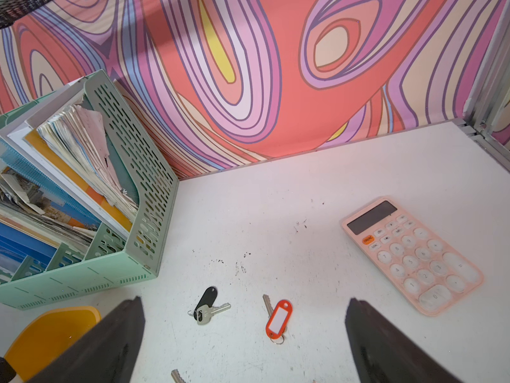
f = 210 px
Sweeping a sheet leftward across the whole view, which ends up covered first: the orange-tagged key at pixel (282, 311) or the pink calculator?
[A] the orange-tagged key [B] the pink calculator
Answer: [B] the pink calculator
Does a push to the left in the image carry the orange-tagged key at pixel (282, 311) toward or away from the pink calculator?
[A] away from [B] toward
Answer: [A] away from
